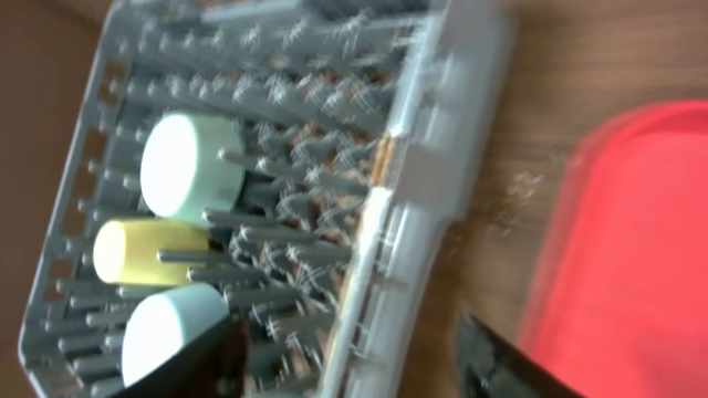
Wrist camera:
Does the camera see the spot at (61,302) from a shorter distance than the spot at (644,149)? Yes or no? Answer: No.
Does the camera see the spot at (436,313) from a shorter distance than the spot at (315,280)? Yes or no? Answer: Yes.
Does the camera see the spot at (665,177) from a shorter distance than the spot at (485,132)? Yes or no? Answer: Yes.
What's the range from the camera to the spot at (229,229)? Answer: 37.6 centimetres.
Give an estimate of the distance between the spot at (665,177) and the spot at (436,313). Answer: 16.6 centimetres.
